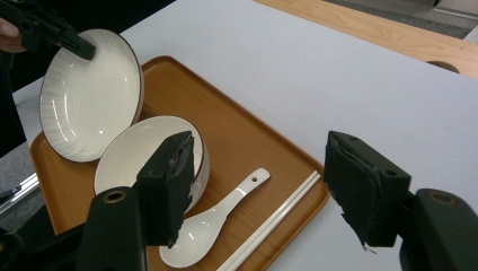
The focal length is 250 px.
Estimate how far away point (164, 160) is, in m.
0.08
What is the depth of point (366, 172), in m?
0.07
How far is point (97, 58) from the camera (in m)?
0.35
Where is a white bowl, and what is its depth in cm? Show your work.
Location: (91, 89)
Edges: (46, 137), (133, 50)
Span in pixels = √((133 − 46)² + (137 − 50)²) = 123 px
Actual span ≈ 17.7 cm
Depth = focal length × actual span ÷ span in pixels = 250 × 17.7 ÷ 123 = 36.0 cm
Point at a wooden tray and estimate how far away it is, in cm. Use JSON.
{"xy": [246, 146], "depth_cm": 30.6}
